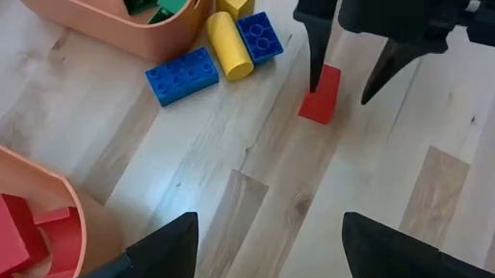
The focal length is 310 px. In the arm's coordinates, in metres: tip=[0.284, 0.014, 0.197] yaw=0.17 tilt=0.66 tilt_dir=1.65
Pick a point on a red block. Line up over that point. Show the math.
Red block: at (321, 95)
Where the gripper would land: (240, 258)
Offset right in the image ≈ 0.082 m
Offset up in the image ≈ 0.161 m
Image right, in the arm's axes = (cos(yaw), sin(yaw)) = (cos(0.17), sin(0.17)) = (0.986, 0.169)
Image up, in the arm's axes = (-sin(yaw), cos(yaw)) = (-0.169, 0.986)
Move = offset right × image right + offset up × image up = 0.082 × (0.986, 0.169) + 0.161 × (-0.169, 0.986) = (0.054, 0.173) m
New position = tip + move = (0.284, 0.014) + (0.054, 0.173) = (0.338, 0.187) m
Length of the move = √(0.054² + 0.173²) = 0.181 m
Already lined up (within 0.02 m)? 0.181 ≥ 0.02, so no
